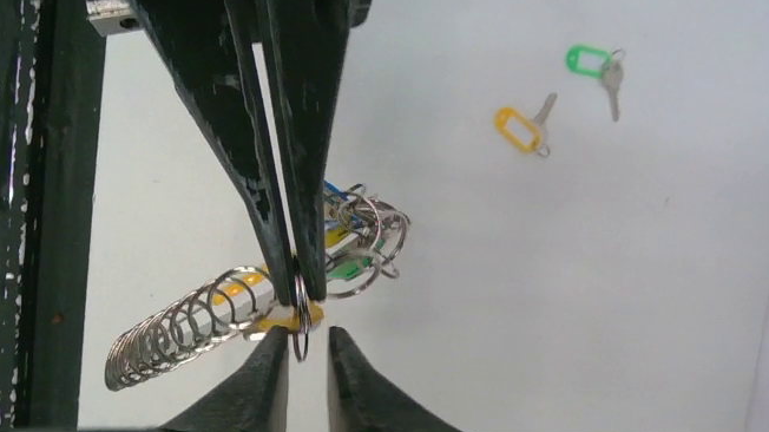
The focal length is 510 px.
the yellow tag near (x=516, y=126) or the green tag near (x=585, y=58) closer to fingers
yellow tag
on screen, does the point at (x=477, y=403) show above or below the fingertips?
below
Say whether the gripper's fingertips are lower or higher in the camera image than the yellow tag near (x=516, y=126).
lower
